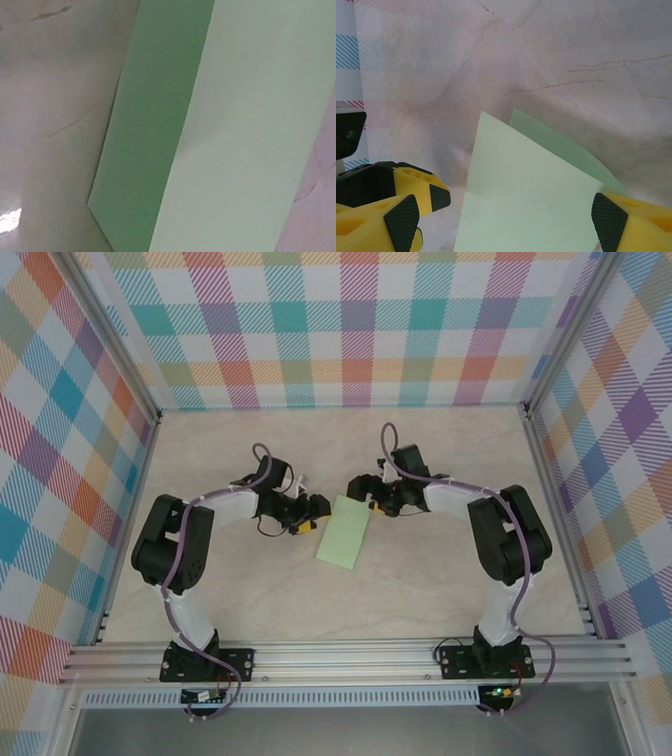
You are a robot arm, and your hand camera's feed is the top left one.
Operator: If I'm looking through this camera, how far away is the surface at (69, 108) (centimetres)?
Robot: about 11.3 centimeters
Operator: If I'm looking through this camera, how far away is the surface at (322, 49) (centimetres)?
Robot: about 15.7 centimeters
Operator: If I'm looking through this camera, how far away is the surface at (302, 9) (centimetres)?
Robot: about 13.9 centimeters
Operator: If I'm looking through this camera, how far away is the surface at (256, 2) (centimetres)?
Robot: about 12.1 centimeters
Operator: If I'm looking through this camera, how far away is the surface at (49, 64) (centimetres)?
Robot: about 10.6 centimeters
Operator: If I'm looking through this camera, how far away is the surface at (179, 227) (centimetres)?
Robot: about 12.4 centimeters
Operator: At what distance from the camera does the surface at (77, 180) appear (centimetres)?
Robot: about 12.1 centimeters
